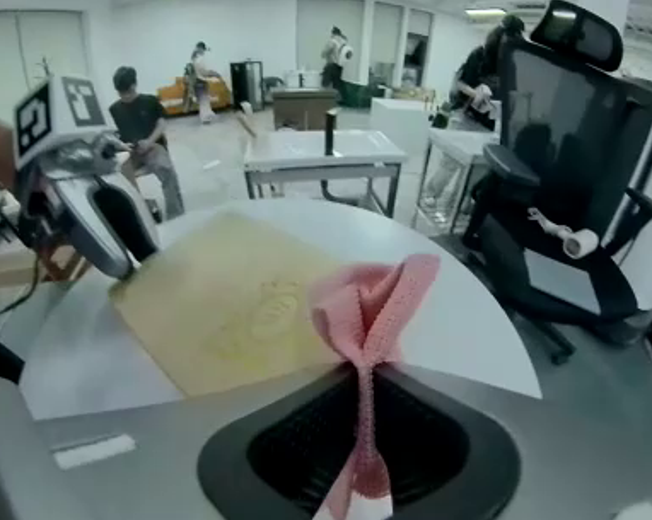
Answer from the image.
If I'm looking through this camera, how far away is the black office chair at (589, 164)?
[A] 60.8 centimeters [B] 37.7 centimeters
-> [A]
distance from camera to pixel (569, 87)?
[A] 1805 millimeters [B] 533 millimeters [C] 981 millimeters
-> [B]
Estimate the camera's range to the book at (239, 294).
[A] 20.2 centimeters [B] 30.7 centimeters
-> [A]
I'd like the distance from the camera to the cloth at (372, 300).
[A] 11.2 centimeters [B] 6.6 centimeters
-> [A]
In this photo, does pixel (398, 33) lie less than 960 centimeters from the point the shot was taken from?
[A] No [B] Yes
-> [B]
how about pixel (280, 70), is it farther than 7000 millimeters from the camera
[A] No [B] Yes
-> [A]
